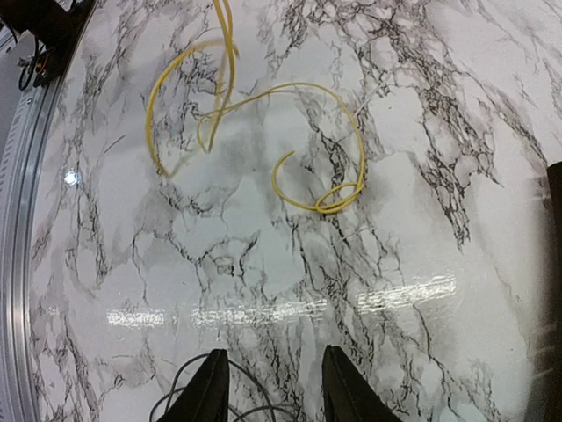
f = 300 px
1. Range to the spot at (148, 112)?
0.253 m
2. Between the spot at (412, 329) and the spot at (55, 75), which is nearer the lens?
the spot at (412, 329)
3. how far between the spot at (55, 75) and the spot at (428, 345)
0.515 m
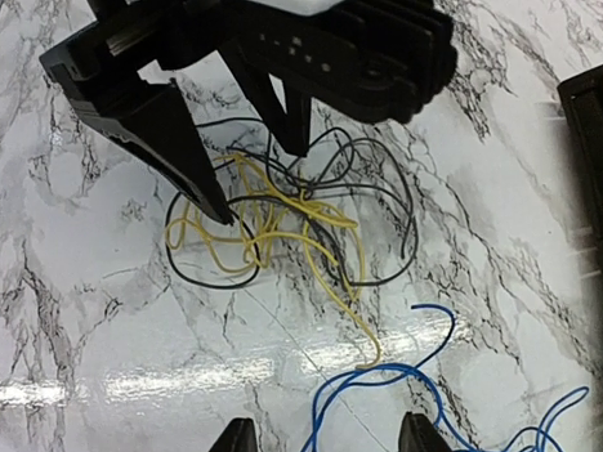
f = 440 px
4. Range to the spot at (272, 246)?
0.258 m
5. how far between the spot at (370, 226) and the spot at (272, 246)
0.060 m
